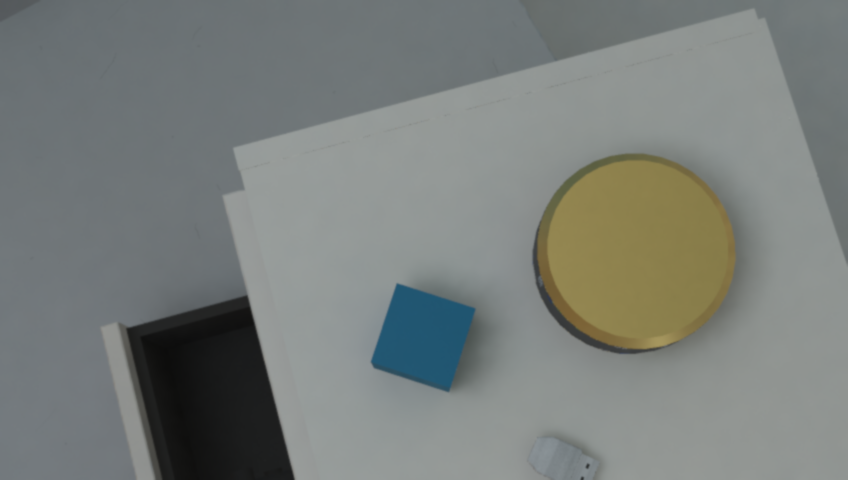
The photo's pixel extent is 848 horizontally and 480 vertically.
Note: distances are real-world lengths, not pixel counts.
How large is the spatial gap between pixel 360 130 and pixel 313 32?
1.516 ft

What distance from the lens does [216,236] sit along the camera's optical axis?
1033 mm

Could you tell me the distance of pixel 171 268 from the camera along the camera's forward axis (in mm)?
1029

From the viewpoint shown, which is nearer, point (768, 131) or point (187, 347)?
point (768, 131)

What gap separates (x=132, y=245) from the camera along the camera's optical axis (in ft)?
3.385

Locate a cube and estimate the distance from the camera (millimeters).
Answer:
(422, 337), 565 millimeters

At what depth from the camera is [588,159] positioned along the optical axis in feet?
2.014

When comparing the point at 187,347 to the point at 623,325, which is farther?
the point at 187,347

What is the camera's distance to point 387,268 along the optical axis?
0.606 m

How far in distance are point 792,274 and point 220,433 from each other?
0.518m

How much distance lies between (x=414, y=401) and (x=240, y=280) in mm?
454

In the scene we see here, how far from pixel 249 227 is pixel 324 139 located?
0.054 meters

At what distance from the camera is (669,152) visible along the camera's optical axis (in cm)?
61.4

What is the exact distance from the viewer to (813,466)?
0.590 m

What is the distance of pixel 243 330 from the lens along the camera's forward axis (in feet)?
3.302

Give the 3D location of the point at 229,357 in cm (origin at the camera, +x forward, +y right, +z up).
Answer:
(100.3, -14.5, -8.8)

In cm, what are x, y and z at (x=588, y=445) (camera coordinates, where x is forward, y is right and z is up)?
(59.2, 7.3, -9.1)

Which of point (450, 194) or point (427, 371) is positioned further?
point (450, 194)
